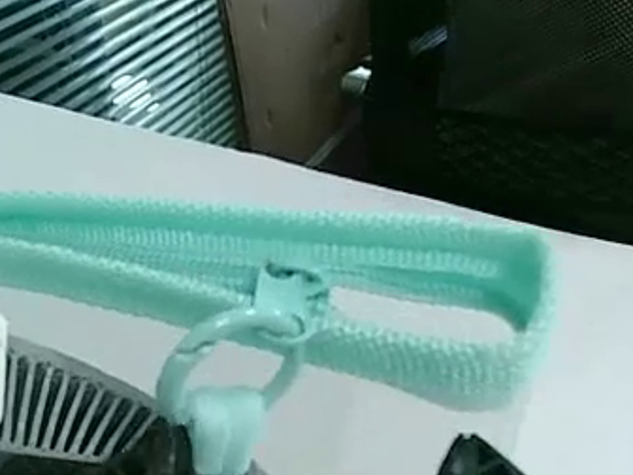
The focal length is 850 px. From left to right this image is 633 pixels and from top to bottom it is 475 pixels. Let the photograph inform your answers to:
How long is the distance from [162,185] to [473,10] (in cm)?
38.2

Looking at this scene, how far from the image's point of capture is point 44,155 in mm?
603

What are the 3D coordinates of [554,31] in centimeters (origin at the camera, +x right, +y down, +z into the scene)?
(20.6, -17.8, 78.4)

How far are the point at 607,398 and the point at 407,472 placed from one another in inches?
4.34

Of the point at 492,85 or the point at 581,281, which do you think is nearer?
the point at 581,281

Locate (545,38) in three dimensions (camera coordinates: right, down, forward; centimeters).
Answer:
(20.0, -17.3, 79.2)

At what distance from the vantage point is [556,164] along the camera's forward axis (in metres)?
0.841

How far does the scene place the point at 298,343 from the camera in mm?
149

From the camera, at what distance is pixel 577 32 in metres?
0.775

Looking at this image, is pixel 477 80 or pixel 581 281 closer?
pixel 581 281

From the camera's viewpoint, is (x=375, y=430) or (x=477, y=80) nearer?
(x=375, y=430)

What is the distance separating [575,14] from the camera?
76.8cm

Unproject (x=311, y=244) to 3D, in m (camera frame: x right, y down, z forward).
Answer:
(-0.001, 0.001, 0.168)

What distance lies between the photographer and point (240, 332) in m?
0.148

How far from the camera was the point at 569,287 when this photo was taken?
0.487m

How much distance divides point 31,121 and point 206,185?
0.557 ft

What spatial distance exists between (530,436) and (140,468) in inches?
12.31

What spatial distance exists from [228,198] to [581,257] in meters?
0.219

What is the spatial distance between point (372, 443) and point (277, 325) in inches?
10.08

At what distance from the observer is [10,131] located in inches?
24.92

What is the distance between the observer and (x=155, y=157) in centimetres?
60.4
